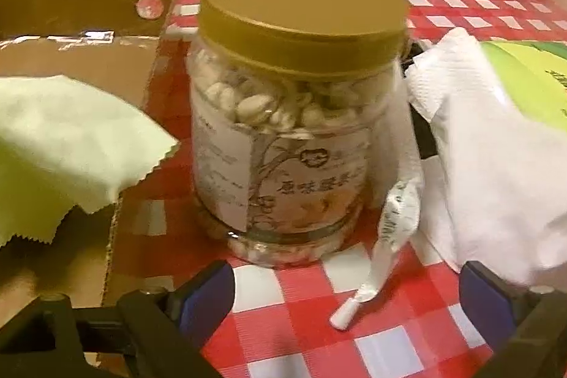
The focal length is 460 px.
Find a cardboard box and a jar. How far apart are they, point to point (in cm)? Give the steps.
Cardboard box: pixel (72, 24), depth ≈ 35.0 cm
Jar: pixel (293, 55), depth ≈ 16.2 cm
Offset in the image plane ≈ 24.6 cm
Depth offset = 35.0 - 16.2 = 18.8 cm
Straight-line distance = sqrt(offset in the image plane^2 + depth offset^2) = sqrt(24.6^2 + 18.8^2) = 31.0 cm
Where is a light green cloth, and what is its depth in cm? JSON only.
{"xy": [21, 152], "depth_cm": 15.0}
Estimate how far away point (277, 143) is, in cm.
18.4
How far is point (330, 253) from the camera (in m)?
0.249
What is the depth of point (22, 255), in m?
0.199
